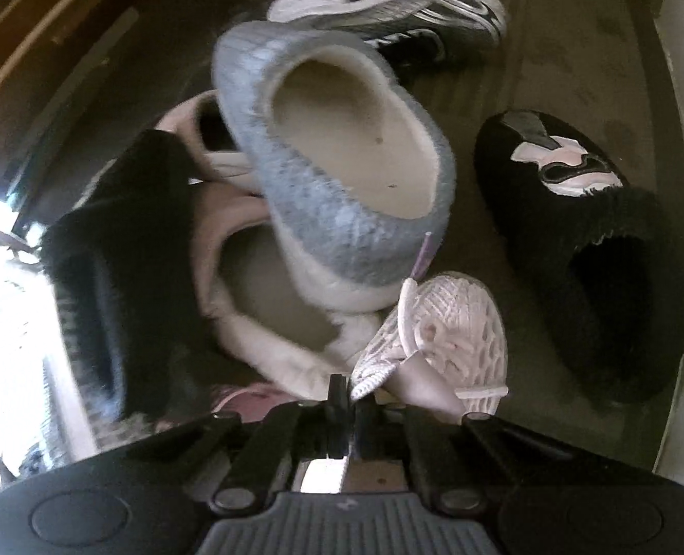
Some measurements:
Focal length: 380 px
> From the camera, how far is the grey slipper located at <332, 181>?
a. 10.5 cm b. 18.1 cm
b
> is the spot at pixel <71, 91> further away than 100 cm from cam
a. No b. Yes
a
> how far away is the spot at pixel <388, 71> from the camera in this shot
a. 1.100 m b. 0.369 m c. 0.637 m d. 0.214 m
d
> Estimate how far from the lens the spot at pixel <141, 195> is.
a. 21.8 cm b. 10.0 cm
a
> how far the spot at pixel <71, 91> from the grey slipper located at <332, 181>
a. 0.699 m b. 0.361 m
a
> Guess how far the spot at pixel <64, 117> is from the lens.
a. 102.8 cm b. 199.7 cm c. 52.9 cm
c
